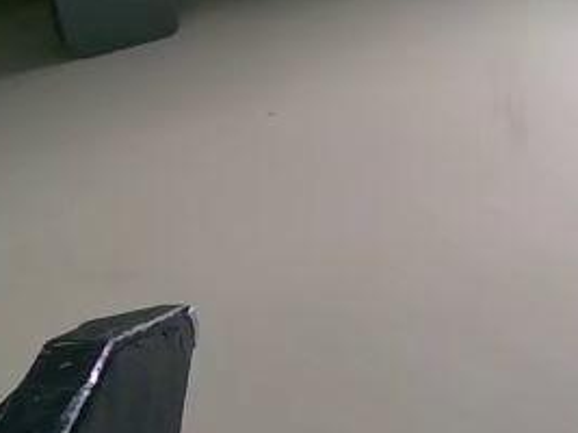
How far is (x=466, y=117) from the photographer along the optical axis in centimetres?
28.0

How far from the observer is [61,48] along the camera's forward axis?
301 millimetres

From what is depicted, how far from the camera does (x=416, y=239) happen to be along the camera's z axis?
0.240 metres

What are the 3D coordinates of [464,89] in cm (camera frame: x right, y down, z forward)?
(6.0, -4.3, 29.1)

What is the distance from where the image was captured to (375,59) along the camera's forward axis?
30.1 centimetres

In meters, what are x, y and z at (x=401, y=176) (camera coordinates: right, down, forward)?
(0.034, -0.012, 0.260)

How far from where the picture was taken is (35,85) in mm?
287

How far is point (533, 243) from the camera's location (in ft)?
0.783

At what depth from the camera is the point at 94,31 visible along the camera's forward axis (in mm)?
287

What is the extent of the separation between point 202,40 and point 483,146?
10.5 cm

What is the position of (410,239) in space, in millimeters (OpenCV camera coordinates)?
(34, 7, 240)

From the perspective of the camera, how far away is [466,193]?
0.254 metres

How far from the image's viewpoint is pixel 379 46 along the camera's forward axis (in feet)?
1.005
